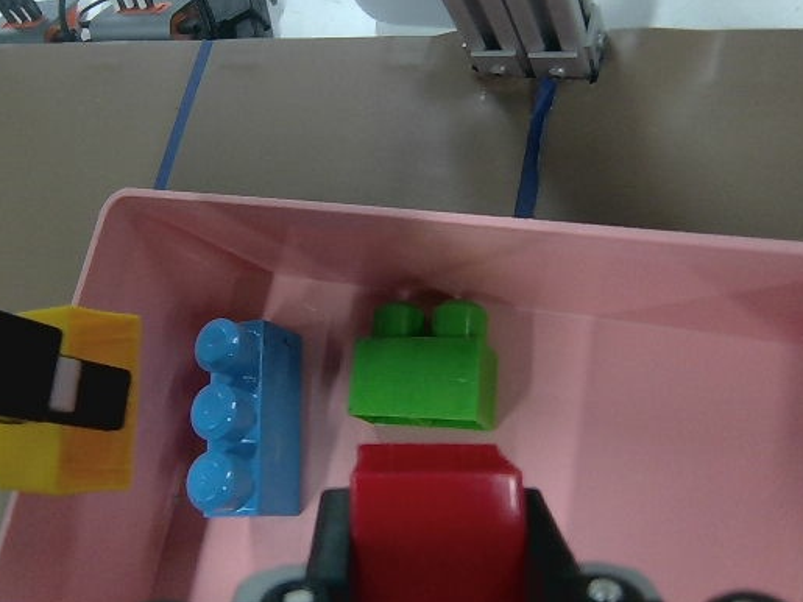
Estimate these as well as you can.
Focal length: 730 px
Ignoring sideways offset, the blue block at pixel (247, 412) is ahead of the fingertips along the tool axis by 18.2 centimeters.
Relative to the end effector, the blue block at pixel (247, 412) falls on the left.
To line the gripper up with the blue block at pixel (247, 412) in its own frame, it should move 7.4 centimeters left and 3.0 centimeters down.
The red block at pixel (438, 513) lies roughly 3.2 centimeters from the fingertips.
